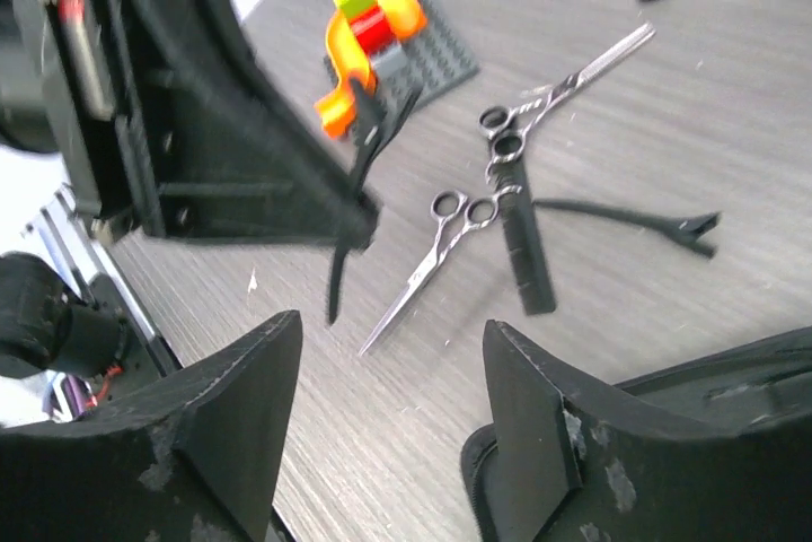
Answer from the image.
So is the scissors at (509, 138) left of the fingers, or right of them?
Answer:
right
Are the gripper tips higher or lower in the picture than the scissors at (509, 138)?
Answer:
lower
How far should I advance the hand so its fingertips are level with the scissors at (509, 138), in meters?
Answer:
0.240
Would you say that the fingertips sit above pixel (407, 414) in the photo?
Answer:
yes
